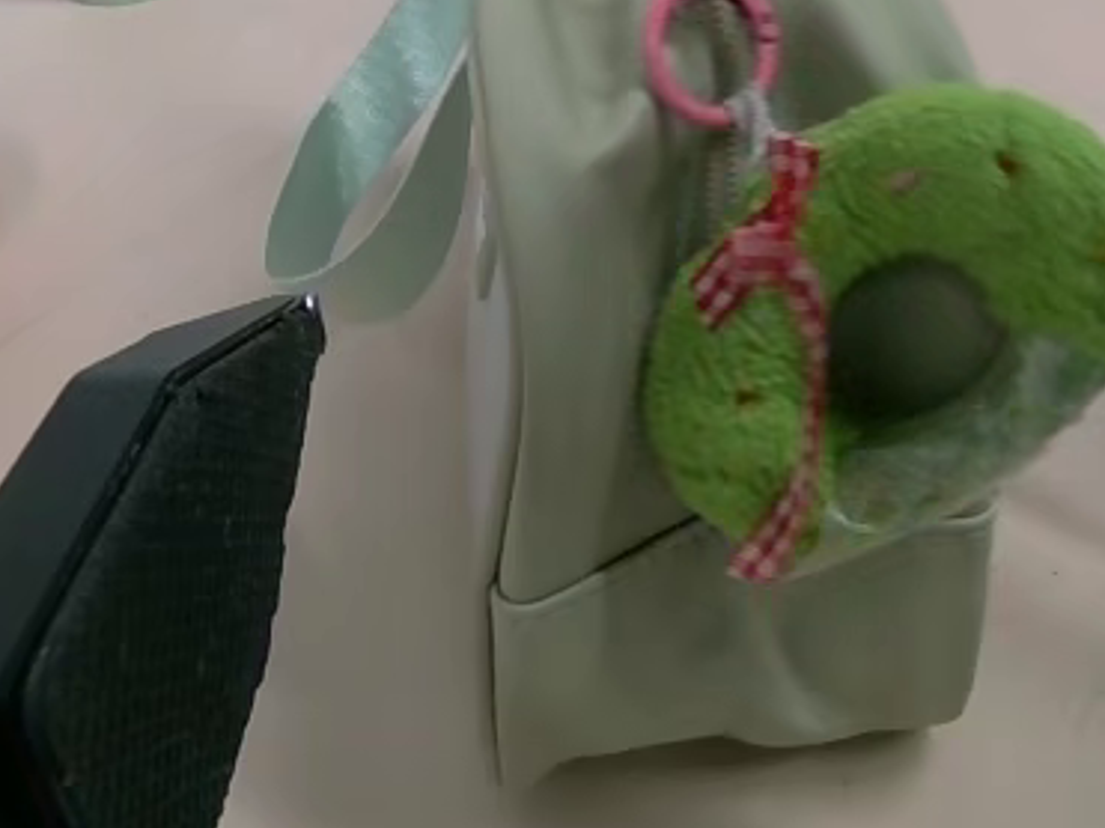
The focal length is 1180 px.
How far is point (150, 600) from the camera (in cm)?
6.8
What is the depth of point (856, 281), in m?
0.153
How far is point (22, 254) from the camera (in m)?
0.383
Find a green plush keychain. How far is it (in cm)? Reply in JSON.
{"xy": [915, 335], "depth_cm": 15.4}
